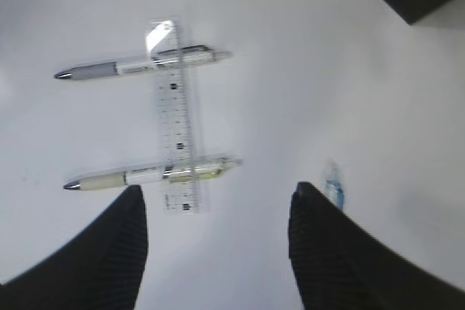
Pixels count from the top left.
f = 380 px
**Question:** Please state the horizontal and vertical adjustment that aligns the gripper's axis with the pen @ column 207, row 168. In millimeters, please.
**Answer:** left 5, down 97

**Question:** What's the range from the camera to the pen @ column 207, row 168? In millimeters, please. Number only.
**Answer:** 314

